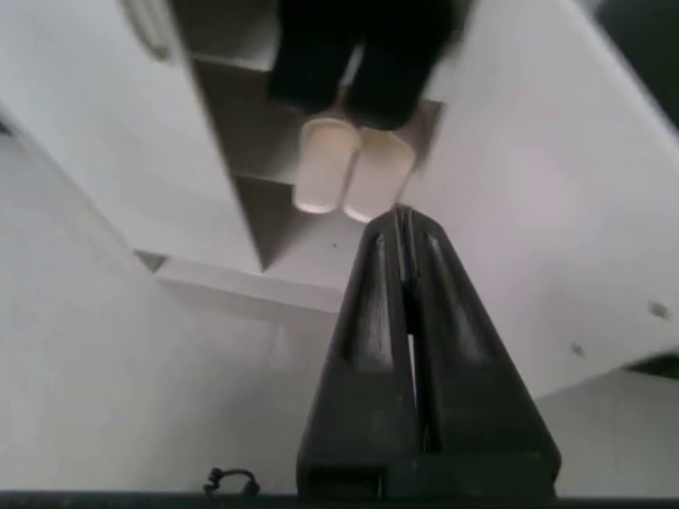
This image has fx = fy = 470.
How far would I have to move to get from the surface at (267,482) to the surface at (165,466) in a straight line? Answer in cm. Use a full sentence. The direct distance between the surface at (267,482) and the surface at (165,466) works out to 20.4 centimetres.
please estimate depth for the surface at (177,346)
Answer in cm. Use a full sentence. From the lens, the surface at (177,346) is about 100.1 centimetres away.
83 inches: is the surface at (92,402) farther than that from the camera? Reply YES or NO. NO
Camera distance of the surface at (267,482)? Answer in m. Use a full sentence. The camera is separated from the surface at (267,482) by 0.908 metres.
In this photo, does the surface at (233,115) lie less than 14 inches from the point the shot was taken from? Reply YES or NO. NO
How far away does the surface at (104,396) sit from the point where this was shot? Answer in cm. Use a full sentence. The distance between the lens and the surface at (104,396) is 98.3 centimetres.
